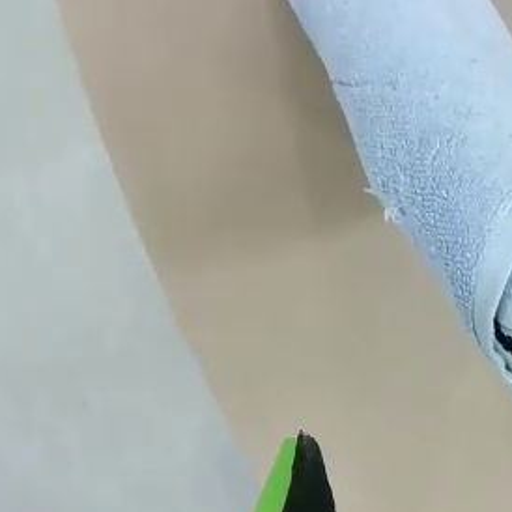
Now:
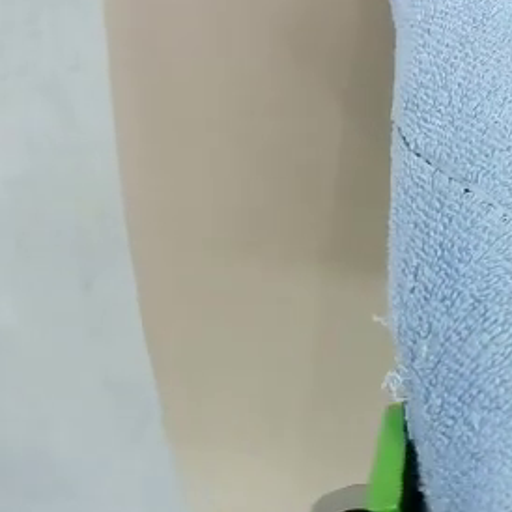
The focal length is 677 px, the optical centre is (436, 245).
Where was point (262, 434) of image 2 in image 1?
[302, 387]
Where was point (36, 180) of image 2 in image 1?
[12, 318]
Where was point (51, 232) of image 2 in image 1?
[41, 362]
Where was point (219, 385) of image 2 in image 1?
[256, 358]
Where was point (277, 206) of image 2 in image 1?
[260, 194]
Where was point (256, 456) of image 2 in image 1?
[303, 410]
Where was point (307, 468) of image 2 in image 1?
[346, 404]
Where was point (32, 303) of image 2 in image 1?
[44, 436]
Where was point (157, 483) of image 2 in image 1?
out of view
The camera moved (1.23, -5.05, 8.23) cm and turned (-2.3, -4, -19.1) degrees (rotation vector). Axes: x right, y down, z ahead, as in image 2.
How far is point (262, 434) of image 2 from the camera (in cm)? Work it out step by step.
In image 1: (302, 387)
Lens distortion: too large to triangulate
Depth ≈ 31.9 cm
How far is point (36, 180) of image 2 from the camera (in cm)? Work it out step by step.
In image 1: (12, 318)
Lens distortion: too large to triangulate
Depth ≈ 123.1 cm
